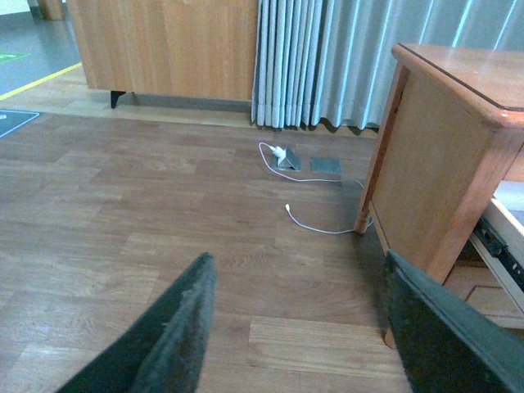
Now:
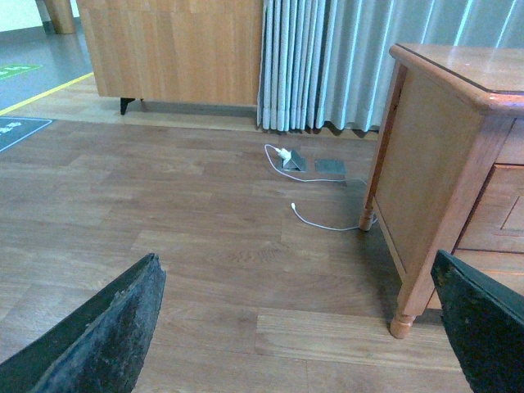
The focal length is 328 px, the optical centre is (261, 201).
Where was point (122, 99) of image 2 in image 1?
[112, 92]
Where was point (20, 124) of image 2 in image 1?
[5, 116]
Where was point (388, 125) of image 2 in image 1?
[388, 129]
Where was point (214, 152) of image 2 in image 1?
[208, 149]
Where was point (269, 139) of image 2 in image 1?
[264, 136]
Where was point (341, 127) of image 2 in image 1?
[336, 124]
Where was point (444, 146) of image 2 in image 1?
[447, 159]
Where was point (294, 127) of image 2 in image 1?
[289, 123]
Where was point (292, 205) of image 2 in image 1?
[287, 206]
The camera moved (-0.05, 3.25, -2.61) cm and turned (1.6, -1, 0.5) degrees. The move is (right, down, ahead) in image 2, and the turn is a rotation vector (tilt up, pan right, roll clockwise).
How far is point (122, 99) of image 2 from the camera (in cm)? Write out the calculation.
Match in image 1: (112, 92)
Lens distortion: small
With the camera's turn undone = (112, 92) rotated by (-1.6, 1, -0.5) degrees = (119, 104)
Shift in y = 104 - 99 = 5 px, too small to triangulate
Depth ≈ 174.3 cm
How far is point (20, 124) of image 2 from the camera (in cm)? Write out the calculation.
Match in image 1: (5, 116)
Lens distortion: small
With the camera's turn undone = (5, 116) rotated by (-1.6, 1, -0.5) degrees = (15, 129)
Shift in x = 15 - 20 = -5 px, too small to triangulate
Depth ≈ 157.4 cm
